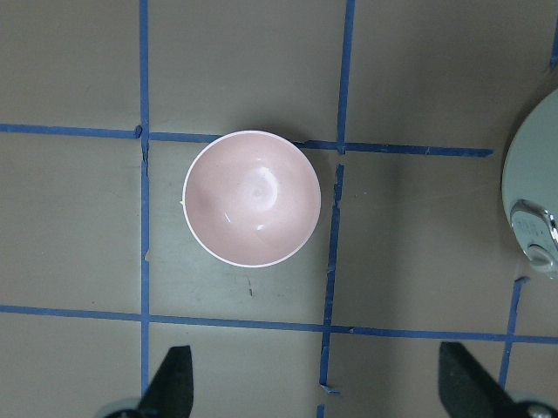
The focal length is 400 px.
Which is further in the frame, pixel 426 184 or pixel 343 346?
pixel 343 346

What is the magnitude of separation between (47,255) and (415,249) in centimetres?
47.1

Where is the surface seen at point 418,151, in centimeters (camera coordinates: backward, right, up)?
(-48.8, 16.5, 6.8)

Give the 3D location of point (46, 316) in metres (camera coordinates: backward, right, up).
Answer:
(-0.533, -0.313, -0.144)

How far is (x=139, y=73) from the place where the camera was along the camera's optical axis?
0.48 meters

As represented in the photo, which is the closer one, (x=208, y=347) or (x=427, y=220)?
(x=427, y=220)

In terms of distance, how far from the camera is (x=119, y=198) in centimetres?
50.4

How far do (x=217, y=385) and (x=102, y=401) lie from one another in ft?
0.53

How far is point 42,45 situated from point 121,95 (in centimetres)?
10.8

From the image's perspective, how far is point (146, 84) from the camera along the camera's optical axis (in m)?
0.48

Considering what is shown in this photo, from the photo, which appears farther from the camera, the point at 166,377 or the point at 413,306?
the point at 413,306

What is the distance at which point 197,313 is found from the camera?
1.734ft

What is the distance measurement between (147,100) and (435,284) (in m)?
0.42

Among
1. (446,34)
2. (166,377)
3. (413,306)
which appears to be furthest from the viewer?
(413,306)

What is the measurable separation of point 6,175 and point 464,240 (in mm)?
579

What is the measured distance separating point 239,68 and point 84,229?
28.1 cm

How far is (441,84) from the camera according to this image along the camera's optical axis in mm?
474

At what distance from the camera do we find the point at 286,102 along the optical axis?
1.579ft

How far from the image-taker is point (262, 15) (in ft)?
1.52

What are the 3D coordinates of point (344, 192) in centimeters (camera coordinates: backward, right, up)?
(-49.8, 7.7, 1.9)

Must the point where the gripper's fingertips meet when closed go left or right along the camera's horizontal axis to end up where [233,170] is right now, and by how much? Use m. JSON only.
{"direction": "left", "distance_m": 0.072}

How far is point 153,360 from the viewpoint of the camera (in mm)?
542

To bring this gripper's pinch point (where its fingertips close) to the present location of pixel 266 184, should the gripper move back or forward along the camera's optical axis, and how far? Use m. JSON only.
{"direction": "forward", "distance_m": 0.331}

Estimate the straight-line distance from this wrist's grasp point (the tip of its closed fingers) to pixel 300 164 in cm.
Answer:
30.2

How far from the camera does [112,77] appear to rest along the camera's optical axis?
1.573ft

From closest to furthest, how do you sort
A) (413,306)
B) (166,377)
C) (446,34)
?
(166,377)
(446,34)
(413,306)

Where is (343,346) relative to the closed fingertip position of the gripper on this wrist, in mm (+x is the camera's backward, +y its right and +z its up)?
(-372, 68, -124)
